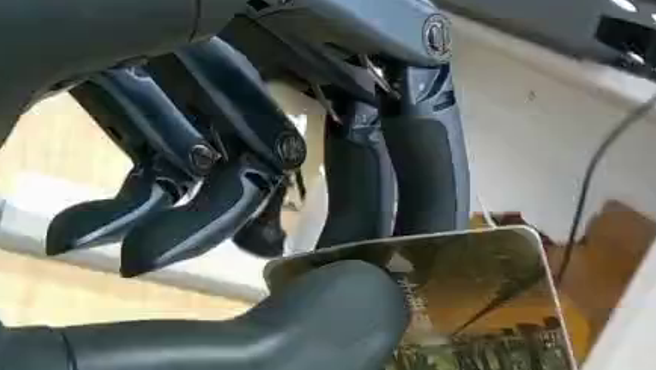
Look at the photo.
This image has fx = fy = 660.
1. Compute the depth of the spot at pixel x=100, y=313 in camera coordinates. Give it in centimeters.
36.3 centimeters.
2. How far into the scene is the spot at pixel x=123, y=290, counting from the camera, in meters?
0.396 meters.
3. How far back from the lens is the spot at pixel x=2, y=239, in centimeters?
37.6 centimeters.
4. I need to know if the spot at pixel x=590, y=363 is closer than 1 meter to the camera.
Yes.
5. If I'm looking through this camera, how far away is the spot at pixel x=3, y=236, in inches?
14.8 inches.
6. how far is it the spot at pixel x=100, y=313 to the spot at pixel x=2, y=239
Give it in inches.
2.7 inches.
